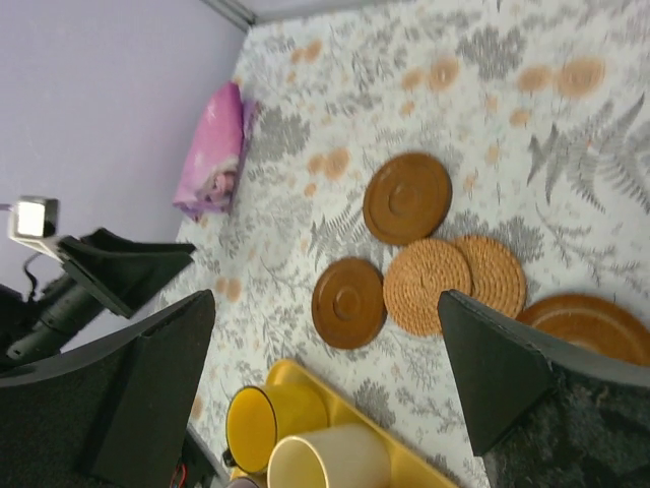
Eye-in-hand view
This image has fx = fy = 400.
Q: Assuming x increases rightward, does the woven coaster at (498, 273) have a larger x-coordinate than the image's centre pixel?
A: yes
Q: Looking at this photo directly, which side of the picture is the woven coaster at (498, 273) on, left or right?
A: right
